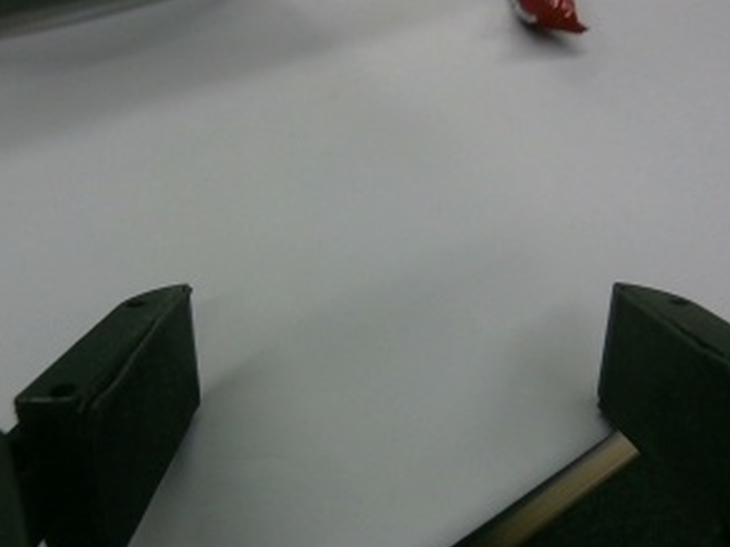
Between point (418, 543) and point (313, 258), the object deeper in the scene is point (313, 258).
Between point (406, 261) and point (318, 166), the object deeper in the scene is point (318, 166).
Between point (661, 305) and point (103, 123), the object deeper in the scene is point (103, 123).
